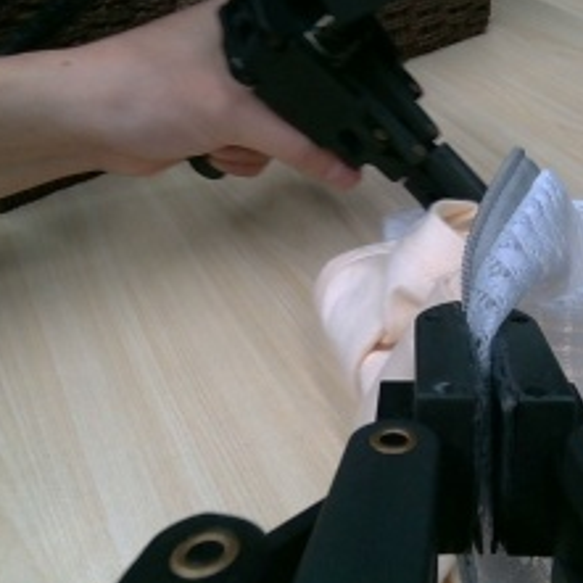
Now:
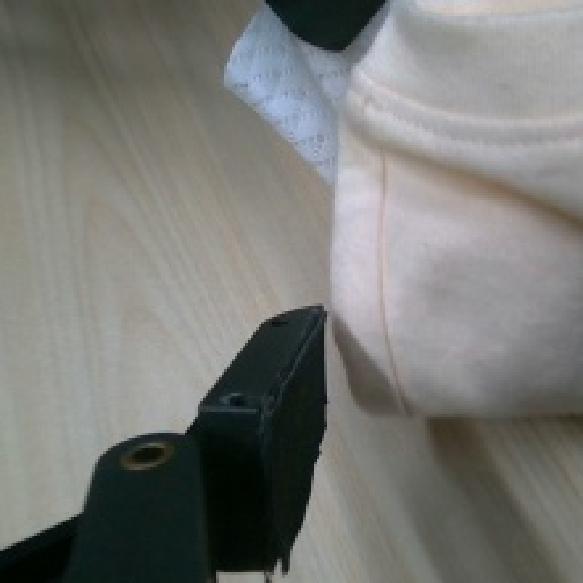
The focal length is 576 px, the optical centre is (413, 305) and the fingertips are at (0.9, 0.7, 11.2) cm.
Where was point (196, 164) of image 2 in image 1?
[55, 404]
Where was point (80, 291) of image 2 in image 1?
out of view
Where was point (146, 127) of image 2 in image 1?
[21, 377]
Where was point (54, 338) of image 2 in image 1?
out of view
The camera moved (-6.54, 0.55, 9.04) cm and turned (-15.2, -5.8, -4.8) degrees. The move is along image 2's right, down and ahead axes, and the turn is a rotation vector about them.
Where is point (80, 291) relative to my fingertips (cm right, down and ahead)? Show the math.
Match in image 1: out of view, so can't triangulate
Depth by eye ≈ 16.3 cm
Right of the camera = (x − centre x) × depth ÷ focal length = (80 − 413) × 16.3 ÷ 576 = -9.4 cm
Down from the camera = (y − centre y) × depth ÷ focal length = (291 − 305) × 16.3 ÷ 576 = -0.4 cm
From the fingertips = (right, down, depth) − fingertips = (-9.4, -0.4, 16.3) − (0.9, 0.7, 11.2) = (-10.3, -1.1, 5.1) cm
Between the fingers? no
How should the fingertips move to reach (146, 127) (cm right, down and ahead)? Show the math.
Match in image 1: (21, 377)
Lens distortion: small
Corrected for the turn = (21, 377) rotated by (15.2, 5.8, 4.8) degrees = (100, 194)
Parallax in y = 194 − 127 = 67 px
Pixels from centre = 194 − 305 = -111 px
Depth = (focal length × move down − pixels from centre × move ahead) ÷ parallax = (576 × 0.55 − (-111) × 9.04) ÷ 67 = (316.8 − (-1003.44)) ÷ 67 = 1320.24 ÷ 67 = 19.7 cm
Right of the camera = (x − centre x) × depth ÷ focal length = (146 − 413) × 19.7 ÷ 576 = -9.1 cm
Down from the camera = (y − centre y) × depth ÷ focal length = (127 − 305) × 19.7 ÷ 576 = -6.1 cm
From the fingertips = (right, down, depth) − fingertips = (-9.1, -6.1, 19.7) − (0.9, 0.7, 11.2) = (-10.0, -6.8, 8.5) cm
Between the fingers? no
